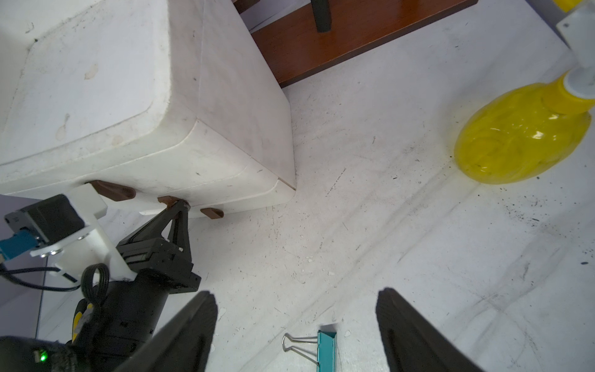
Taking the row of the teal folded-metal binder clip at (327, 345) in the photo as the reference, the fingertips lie above it.
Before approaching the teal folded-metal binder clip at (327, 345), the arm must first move 4.4 cm right and 21.8 cm down.
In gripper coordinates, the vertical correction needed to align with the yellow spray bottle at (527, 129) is 4.2 cm up.
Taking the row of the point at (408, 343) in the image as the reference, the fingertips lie above it.
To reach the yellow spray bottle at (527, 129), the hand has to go right.
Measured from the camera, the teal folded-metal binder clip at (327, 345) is 27.8 cm away.
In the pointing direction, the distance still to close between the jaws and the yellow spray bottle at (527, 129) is 13.2 cm.
